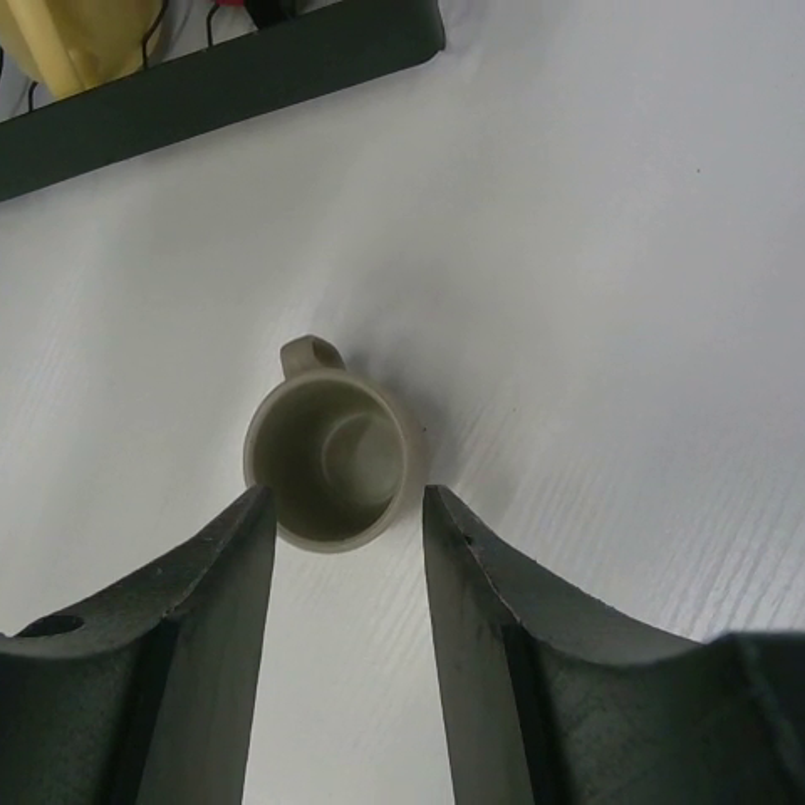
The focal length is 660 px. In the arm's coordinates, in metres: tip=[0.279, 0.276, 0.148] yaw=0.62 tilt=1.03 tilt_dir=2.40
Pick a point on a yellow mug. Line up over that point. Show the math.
Yellow mug: pixel (71, 46)
Spot straight below the gripper: (455, 492)
Offset right in the image ≈ -0.153 m
Offset up in the image ≈ 0.192 m
Image right, in the arm's axes = (cos(yaw), sin(yaw)) = (cos(0.62), sin(0.62)) = (0.814, 0.581)
Image up, in the arm's axes = (-sin(yaw), cos(yaw)) = (-0.581, 0.814)
Move = offset right × image right + offset up × image up = -0.153 × (0.814, 0.581) + 0.192 × (-0.581, 0.814) = (-0.236, 0.067) m
Target = tip + move = (0.279, 0.276) + (-0.236, 0.067) = (0.043, 0.343) m
Distance to move = √((-0.236)² + 0.067²) = 0.245 m
Lined up already (within 0.02 m)? 0.245 ≥ 0.02, so no
